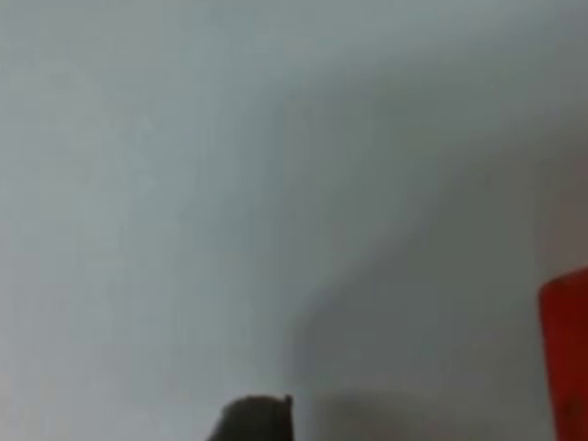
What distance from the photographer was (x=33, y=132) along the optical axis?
121mm

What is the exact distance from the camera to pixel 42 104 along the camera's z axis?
0.393ft

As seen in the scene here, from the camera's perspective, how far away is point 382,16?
0.368 ft

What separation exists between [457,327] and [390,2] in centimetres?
3.5

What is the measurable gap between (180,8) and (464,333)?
45 millimetres

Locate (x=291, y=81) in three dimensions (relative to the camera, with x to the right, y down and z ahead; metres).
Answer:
(0.000, -0.014, 0.116)

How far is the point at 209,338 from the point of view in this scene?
0.13 meters

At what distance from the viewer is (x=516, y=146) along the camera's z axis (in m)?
0.12

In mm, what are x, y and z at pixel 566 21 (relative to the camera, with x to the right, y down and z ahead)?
(26, -19, 110)

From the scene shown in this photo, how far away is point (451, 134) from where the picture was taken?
11.5cm

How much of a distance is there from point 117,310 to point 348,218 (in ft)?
0.09

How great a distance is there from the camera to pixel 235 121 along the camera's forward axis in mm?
118

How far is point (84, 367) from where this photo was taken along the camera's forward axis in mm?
130

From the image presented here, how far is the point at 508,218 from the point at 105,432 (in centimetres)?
5.1

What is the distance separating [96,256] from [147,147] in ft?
0.04

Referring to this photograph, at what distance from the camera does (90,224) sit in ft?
0.41

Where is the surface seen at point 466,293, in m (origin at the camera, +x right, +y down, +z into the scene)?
(0.018, 0.008, 0.121)
